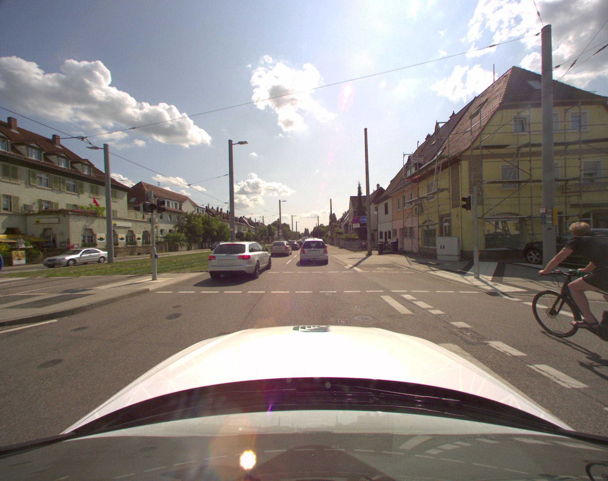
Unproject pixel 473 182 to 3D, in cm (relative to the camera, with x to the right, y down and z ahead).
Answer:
(970, -328, 1340)

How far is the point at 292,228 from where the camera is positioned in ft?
221

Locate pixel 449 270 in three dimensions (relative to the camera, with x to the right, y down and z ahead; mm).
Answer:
(6517, 1432, 10505)

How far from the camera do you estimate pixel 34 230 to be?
77.9 ft

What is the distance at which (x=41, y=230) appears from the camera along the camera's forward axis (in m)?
23.7

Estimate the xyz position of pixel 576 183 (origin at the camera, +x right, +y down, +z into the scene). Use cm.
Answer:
(1575, -322, 1334)

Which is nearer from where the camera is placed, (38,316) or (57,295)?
(38,316)

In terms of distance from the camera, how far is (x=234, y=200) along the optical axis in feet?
54.9

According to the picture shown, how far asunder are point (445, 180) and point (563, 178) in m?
5.56

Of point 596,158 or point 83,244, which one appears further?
point 83,244

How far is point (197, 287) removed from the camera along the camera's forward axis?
7480 millimetres

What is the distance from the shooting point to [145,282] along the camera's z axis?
28.0 feet

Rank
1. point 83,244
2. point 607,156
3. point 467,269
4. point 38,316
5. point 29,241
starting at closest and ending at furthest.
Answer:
1. point 38,316
2. point 467,269
3. point 607,156
4. point 29,241
5. point 83,244

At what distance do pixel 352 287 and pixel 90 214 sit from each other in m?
32.3

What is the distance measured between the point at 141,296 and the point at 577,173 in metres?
22.3

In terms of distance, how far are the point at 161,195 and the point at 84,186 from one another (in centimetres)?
2074

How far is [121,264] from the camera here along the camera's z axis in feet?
54.3

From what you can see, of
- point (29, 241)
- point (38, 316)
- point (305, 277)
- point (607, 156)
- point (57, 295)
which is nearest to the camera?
point (38, 316)

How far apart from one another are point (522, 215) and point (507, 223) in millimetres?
2431

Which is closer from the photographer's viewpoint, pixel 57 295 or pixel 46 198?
pixel 57 295

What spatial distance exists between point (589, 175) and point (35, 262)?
42975mm

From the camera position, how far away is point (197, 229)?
48123 mm

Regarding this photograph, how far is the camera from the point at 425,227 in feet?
61.3
